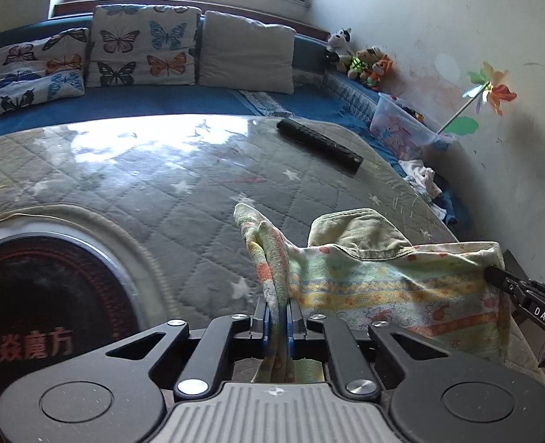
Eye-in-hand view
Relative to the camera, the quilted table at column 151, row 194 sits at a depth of 30 centimetres.
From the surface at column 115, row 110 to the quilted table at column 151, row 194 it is 103 centimetres.
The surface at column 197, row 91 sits 139 centimetres from the camera.
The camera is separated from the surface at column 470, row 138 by 124 centimetres.
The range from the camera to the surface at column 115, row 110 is 105 centimetres.
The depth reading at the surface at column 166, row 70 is 132 centimetres.
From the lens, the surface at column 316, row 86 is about 188 centimetres away.
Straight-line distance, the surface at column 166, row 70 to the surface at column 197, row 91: 22 centimetres.
